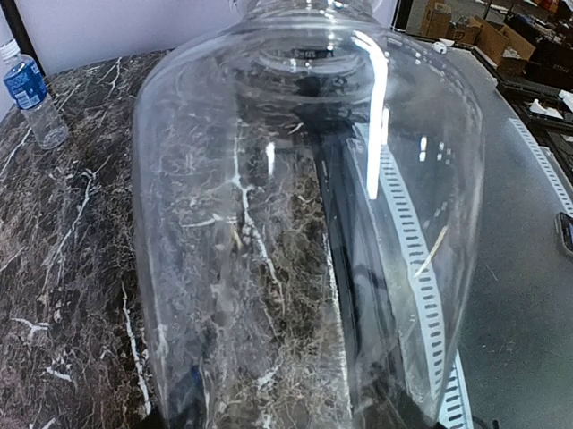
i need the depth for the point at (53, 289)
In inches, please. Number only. 12.0
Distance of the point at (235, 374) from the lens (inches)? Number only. 10.6
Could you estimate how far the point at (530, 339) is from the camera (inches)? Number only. 10.8
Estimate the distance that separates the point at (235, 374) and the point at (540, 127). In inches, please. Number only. 30.4
